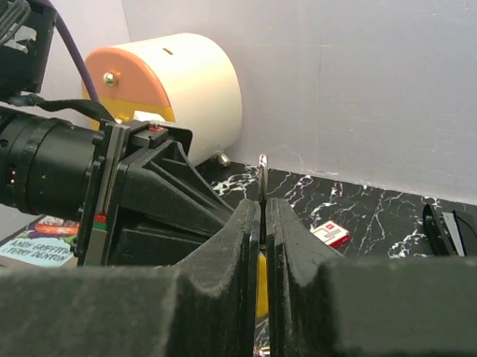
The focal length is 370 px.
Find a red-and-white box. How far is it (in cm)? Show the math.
Location: (331, 234)
Endpoints: (320, 225), (344, 243)
Span in pixels = √((344 - 320)² + (243 - 225)²) = 30 px
Physical span ≈ 4.2 cm
Distance from the camera = focal length × physical span / span in pixels = 370 × 4.2 / 30 = 51.8 cm
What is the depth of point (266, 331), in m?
0.392
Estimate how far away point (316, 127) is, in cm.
65.8
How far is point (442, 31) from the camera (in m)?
0.514
